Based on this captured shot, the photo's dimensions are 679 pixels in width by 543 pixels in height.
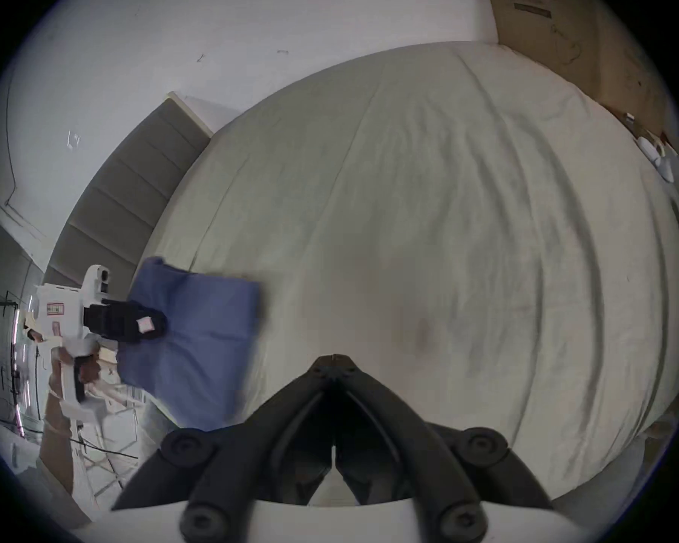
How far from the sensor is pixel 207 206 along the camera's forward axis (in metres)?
0.40

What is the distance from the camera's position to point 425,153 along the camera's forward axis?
21.8cm

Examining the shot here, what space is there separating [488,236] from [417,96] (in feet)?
1.00

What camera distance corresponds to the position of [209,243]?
12.88 inches

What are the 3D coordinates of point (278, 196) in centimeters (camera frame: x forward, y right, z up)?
(29.2, -8.9, 10.9)

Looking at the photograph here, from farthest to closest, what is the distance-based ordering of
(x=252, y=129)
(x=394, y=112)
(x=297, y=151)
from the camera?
(x=252, y=129)
(x=297, y=151)
(x=394, y=112)

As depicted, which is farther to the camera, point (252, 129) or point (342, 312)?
point (252, 129)

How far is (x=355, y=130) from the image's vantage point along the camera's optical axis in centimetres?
29.2

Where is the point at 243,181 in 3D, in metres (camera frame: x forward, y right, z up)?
(0.370, -0.188, 0.178)

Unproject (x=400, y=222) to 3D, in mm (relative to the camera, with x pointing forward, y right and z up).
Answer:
(194, 58, 46)

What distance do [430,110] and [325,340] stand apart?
349 mm

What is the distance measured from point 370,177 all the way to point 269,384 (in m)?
0.25

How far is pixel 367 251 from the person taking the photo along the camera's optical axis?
19.6 cm

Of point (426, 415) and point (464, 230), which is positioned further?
point (464, 230)

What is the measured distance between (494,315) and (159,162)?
44.08 inches

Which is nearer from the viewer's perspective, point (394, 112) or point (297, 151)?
point (394, 112)

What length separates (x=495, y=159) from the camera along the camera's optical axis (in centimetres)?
17.7

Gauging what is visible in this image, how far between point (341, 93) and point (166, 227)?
625 mm

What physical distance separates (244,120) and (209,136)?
0.37 metres

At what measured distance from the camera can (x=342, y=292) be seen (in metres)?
0.19

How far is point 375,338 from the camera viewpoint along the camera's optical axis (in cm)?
16.1

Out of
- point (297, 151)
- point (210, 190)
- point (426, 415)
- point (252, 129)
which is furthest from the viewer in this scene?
point (252, 129)

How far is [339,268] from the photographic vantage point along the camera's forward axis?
20.1 cm
